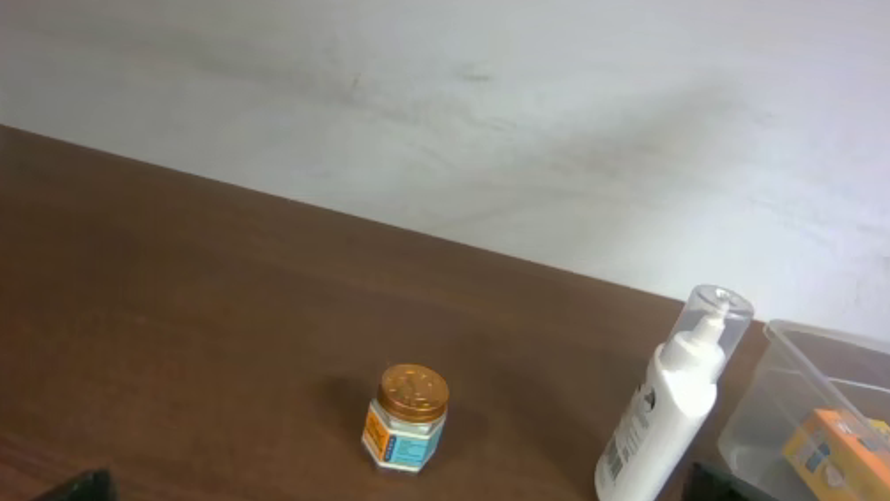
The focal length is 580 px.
Q: The container at <846, 434> stays put; if you carried the white bottle there, would you move it right or left across the image?
A: right
Q: In relation to the small gold-lidded jar, is the white bottle right or left in the image?
A: right
Q: Will moving the gripper forward by 13 cm undershoot the small gold-lidded jar at the fingertips?
A: yes
